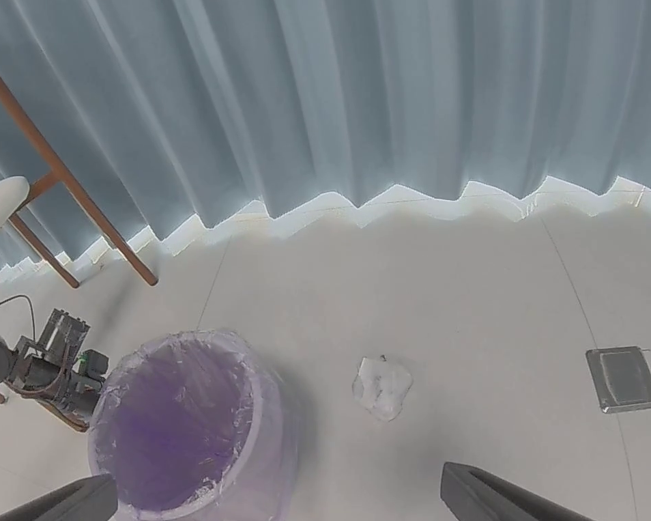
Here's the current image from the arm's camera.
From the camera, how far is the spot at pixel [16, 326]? 89.2 centimetres
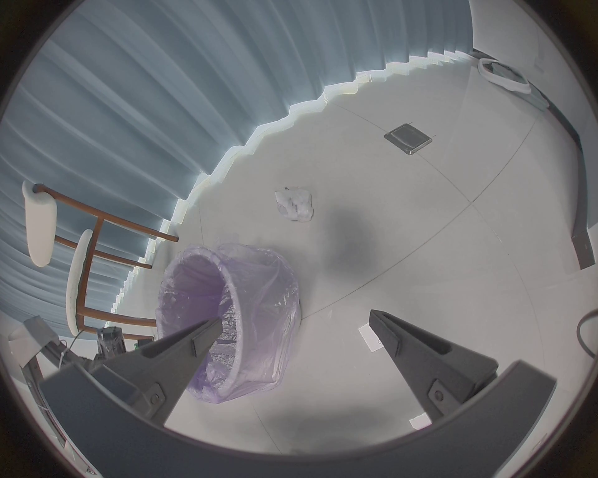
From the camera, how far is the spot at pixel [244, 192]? 59.1 centimetres
